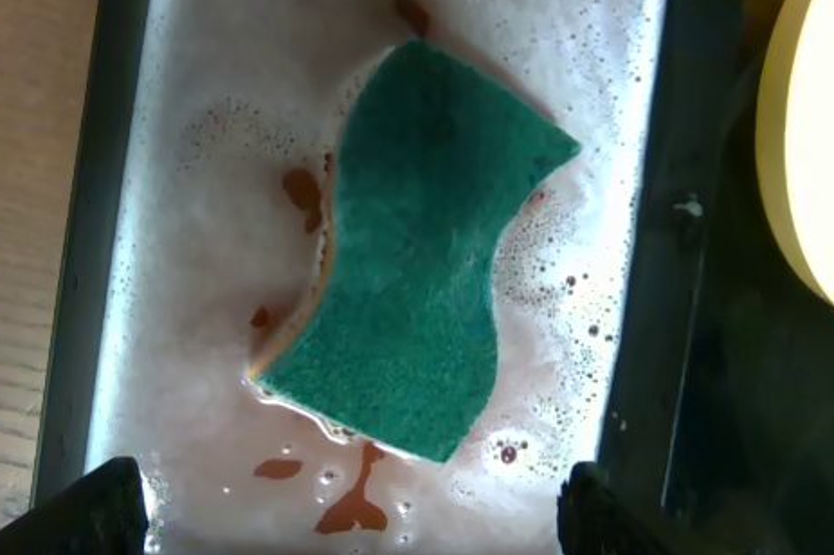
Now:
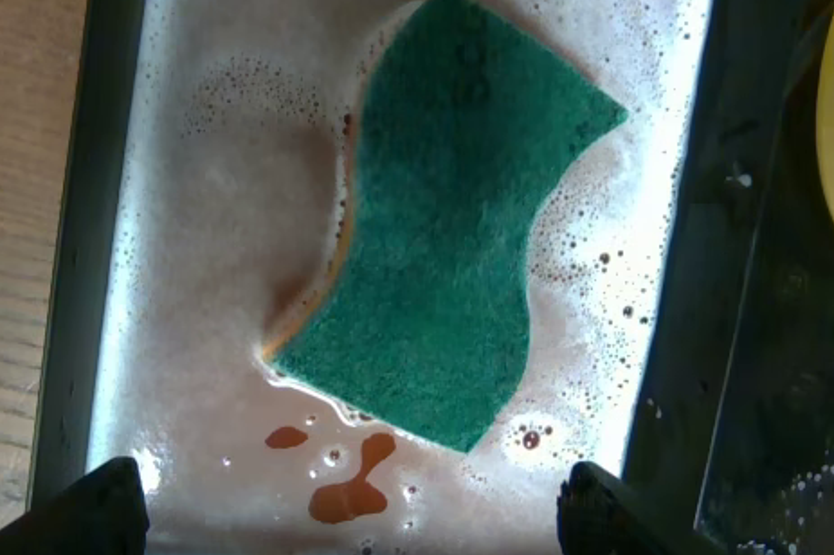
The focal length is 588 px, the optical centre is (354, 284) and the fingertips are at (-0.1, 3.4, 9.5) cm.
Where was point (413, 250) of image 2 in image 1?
[388, 275]
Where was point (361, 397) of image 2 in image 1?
[343, 413]
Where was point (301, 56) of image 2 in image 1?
[279, 97]
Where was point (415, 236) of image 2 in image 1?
[390, 263]
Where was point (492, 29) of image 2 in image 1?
[456, 73]
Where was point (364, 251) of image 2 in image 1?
[344, 276]
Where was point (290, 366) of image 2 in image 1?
[276, 384]
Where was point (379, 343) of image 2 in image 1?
[359, 361]
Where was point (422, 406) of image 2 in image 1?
[400, 420]
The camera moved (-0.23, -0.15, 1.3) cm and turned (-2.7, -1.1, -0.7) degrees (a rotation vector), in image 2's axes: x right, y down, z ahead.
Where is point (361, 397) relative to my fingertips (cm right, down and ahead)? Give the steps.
Match in image 1: (343, 413)
Lens distortion: small
Without the rotation = (343, 413) rotated by (2.7, 1.1, 0.7) degrees = (353, 384)
Parallax in y = 384 - 397 = -13 px
Pixels from centre = 384 - 284 = 100 px
Depth = (focal length * move down - pixels from centre * move ahead) / parallax = (588 * (-0.15) - 100 * 1.3) / (-13) = (-88.2 - 130) / (-13) = -218.2 / (-13) = 16.8 cm
Right of the camera = (x - centre x) * depth / focal length = (361 - 354) * 16.8 / 588 = 0.2 cm
Down from the camera = (y - centre y) * depth / focal length = (397 - 284) * 16.8 / 588 = 3.2 cm
From the fingertips = (right, down, depth) - fingertips = (0.2, 3.2, 16.8) - (-0.1, 3.4, 9.5) = (0.3, -0.2, 7.3) cm
Between the fingers? no
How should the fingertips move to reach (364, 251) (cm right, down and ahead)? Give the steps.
Match in image 1: (344, 276)
Lens distortion: small
Without the rotation = (344, 276) rotated by (2.7, 1.1, 0.7) degrees = (356, 248)
Parallax in x = 356 - 364 = -8 px, too small to triangulate
Estimated depth: about 16.4 cm
Right of the camera = (x - centre x) * depth / focal length = (364 - 354) * 16.4 / 588 = 0.3 cm
Down from the camera = (y - centre y) * depth / focal length = (251 - 284) * 16.4 / 588 = -0.9 cm
From the fingertips = (right, down, depth) - fingertips = (0.3, -0.9, 16.4) - (-0.1, 3.4, 9.5) = (0.4, -4.3, 6.9) cm
Between the fingers? no
